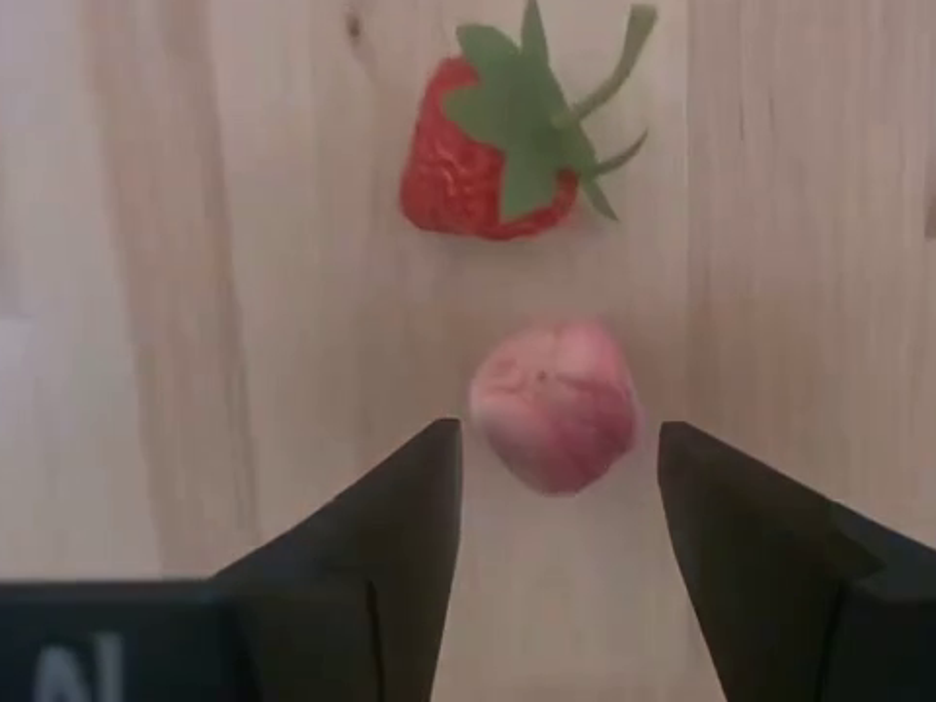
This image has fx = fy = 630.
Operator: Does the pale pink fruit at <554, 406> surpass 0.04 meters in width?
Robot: No.
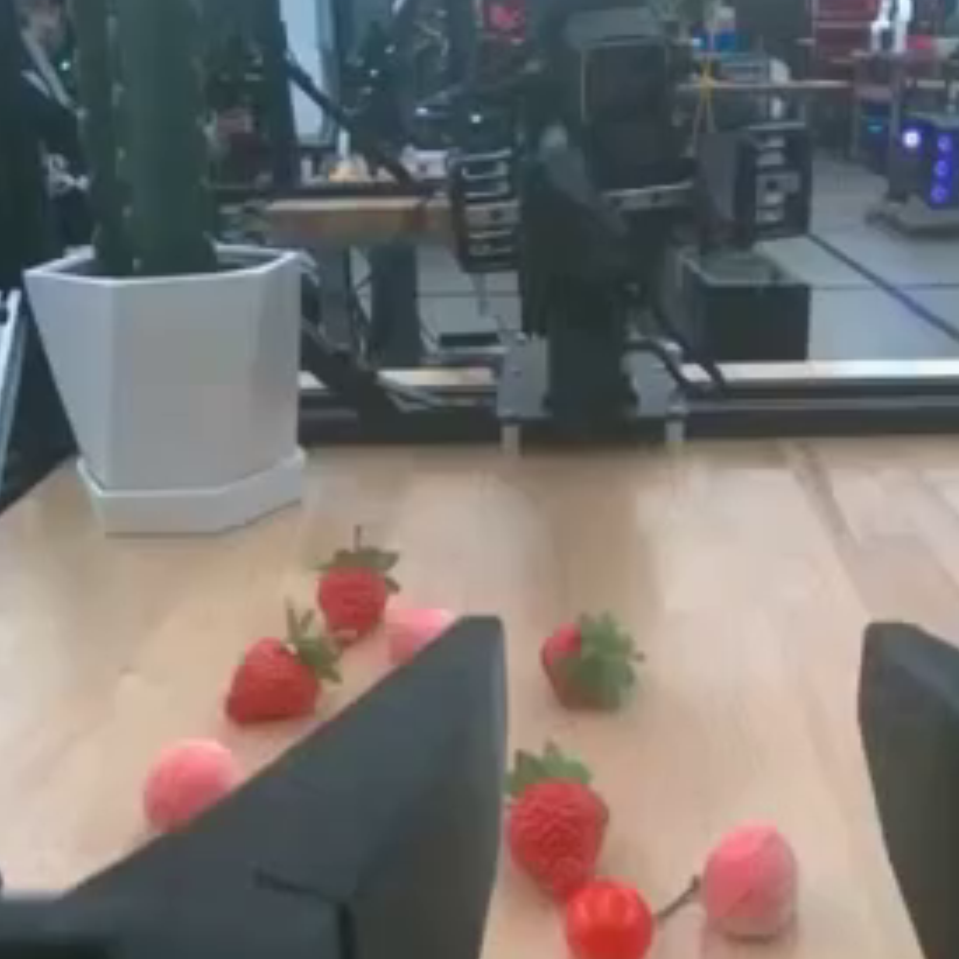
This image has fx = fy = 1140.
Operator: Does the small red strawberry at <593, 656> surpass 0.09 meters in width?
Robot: No.
